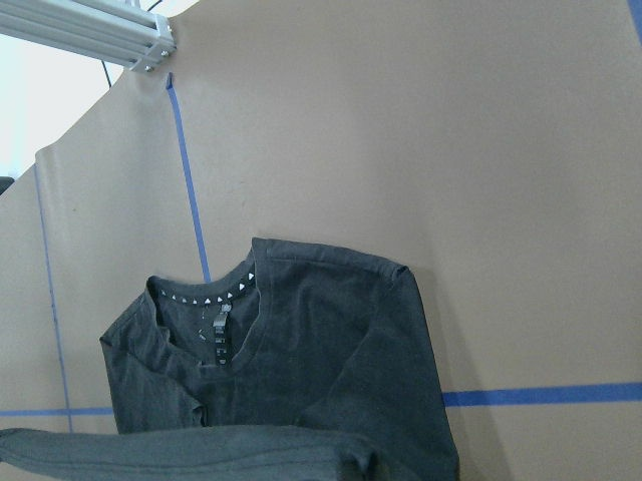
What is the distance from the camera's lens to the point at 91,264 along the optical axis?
0.639 metres

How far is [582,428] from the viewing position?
26.1cm

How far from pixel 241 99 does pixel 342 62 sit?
0.389ft

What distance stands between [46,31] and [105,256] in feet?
0.949

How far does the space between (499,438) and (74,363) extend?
0.620 meters

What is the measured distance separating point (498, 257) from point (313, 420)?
8.16 inches

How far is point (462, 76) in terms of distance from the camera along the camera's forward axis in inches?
11.79

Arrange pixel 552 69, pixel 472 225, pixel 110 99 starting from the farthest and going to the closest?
1. pixel 110 99
2. pixel 472 225
3. pixel 552 69

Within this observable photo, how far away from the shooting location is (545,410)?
0.896ft

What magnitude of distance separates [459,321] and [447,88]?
0.154m

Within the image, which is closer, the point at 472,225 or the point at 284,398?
the point at 472,225

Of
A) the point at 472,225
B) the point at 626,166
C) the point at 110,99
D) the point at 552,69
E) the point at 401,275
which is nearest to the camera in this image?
the point at 626,166

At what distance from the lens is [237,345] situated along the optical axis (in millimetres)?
447

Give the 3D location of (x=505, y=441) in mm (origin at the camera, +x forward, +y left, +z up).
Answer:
(288, -114, -126)

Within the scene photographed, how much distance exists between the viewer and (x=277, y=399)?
413mm

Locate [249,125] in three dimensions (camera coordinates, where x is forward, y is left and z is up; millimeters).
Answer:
(429, 68, 105)

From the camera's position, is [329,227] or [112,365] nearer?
[329,227]

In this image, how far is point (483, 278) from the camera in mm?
295

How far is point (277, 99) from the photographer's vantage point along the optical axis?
1.329ft

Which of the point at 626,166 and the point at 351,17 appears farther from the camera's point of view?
the point at 351,17

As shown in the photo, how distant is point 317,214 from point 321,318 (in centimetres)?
8.4

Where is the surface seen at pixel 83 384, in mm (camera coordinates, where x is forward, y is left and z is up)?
(668, 344, -210)

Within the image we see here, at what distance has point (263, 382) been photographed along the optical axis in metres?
0.425
